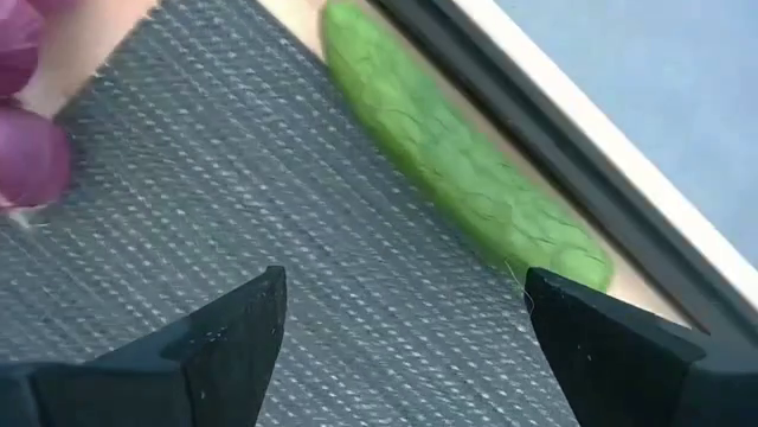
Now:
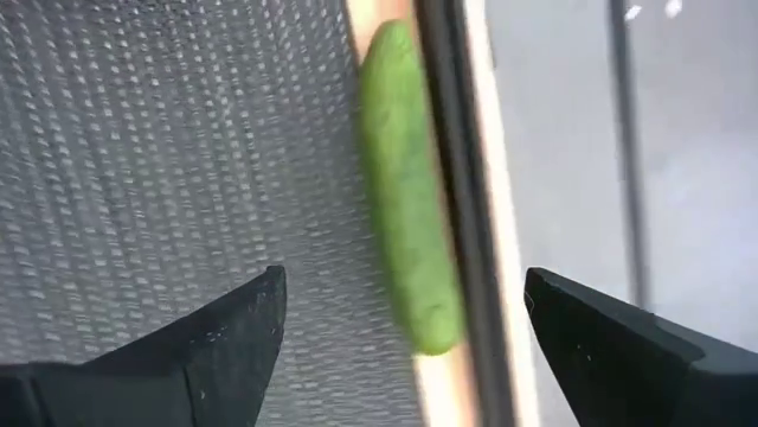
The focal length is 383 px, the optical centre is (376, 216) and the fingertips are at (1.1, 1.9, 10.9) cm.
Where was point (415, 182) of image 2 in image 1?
[451, 141]
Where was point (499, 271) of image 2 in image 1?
[627, 180]
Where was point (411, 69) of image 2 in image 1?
[372, 36]
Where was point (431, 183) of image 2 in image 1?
[470, 130]
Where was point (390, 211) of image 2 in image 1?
[442, 184]
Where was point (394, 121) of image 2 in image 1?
[388, 95]
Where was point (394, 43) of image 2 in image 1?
[338, 21]
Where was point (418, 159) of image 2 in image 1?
[439, 116]
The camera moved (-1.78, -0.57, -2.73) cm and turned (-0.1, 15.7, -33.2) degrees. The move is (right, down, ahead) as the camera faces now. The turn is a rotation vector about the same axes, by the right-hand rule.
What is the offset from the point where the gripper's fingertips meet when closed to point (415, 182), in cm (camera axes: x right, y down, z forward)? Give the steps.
Match in image 1: (451, 141)
Lens distortion: small
Corrected for the turn = (451, 141) rotated by (0.1, -15.7, 33.2) degrees = (379, 165)
Parallax in x = 379 - 415 = -36 px
Pixels from centre = 379 - 376 = 3 px
Depth = (focal length × move right - pixels from centre × move ahead) / parallax = (383 × (-1.78) - 3 × (-2.73)) / (-36) = (-681.74 - (-8.19)) / (-36) = -673.55 / (-36) = 18.7 cm
Right of the camera = (x - centre x) × depth / focal length = (415 - 376) × 18.7 / 383 = 1.9 cm
Down from the camera = (y - centre y) × depth / focal length = (182 - 216) × 18.7 / 383 = -1.7 cm
Offset = (right, down, depth) - fingertips = (1.9, -1.7, 18.7) - (1.1, 1.9, 10.9) = (0.8, -3.6, 7.8) cm
Between the fingers? no
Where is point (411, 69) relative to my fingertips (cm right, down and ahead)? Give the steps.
Match in image 1: (372, 36)
Lens distortion: small
Corrected for the turn = (372, 36) rotated by (0.1, -15.7, 33.2) degrees = (372, 32)
Parallax in x = 372 - 411 = -39 px
Pixels from centre = 372 - 376 = -4 px
Depth = (focal length × move right - pixels from centre × move ahead) / parallax = (383 × (-1.78) - (-4) × (-2.73)) / (-39) = (-681.74 - 10.92) / (-39) = -692.66 / (-39) = 17.8 cm
Right of the camera = (x - centre x) × depth / focal length = (411 - 376) × 17.8 / 383 = 1.6 cm
Down from the camera = (y - centre y) × depth / focal length = (69 - 216) × 17.8 / 383 = -6.8 cm
Offset = (right, down, depth) - fingertips = (1.6, -6.8, 17.8) - (1.1, 1.9, 10.9) = (0.5, -8.7, 6.9) cm
Between the fingers? no
